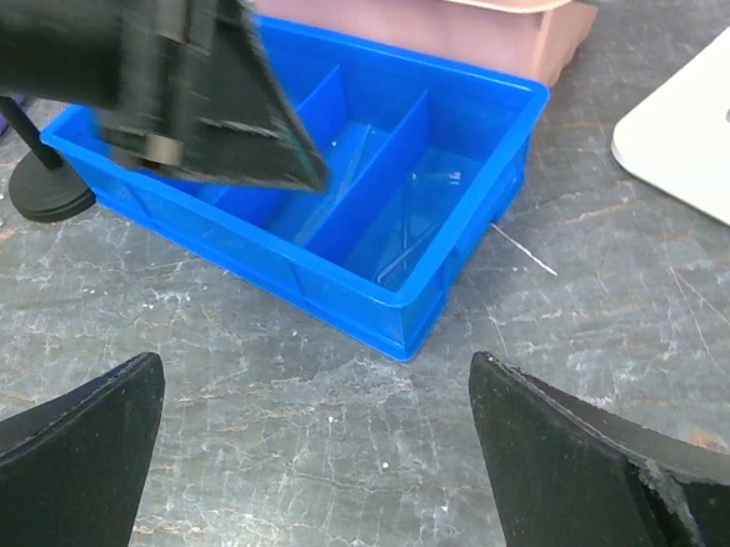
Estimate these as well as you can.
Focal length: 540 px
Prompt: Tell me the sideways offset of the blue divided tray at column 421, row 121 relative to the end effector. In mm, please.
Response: Right: 80 mm.

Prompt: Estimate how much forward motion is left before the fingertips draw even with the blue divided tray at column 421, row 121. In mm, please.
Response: 296 mm.

